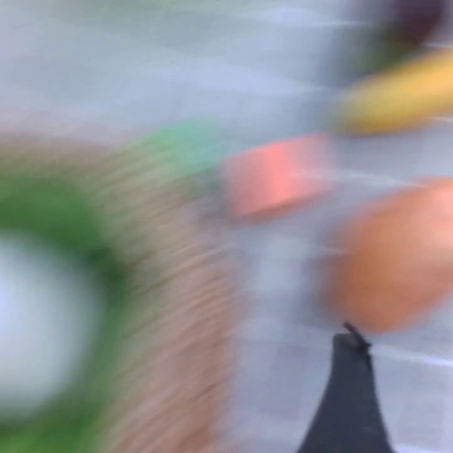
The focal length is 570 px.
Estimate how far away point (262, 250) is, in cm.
33.9
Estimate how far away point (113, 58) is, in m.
0.385
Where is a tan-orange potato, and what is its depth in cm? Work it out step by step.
Location: (407, 252)
Opposite edges: (379, 201), (451, 296)
Size in pixels = sqrt((451 - 379)^2 + (296 - 201)^2) = 119 px
Actual size ≈ 5.8 cm
Depth = focal length * actual size / size in pixels = 570 * 5.8 / 119 = 27.8 cm
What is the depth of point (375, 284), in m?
0.275
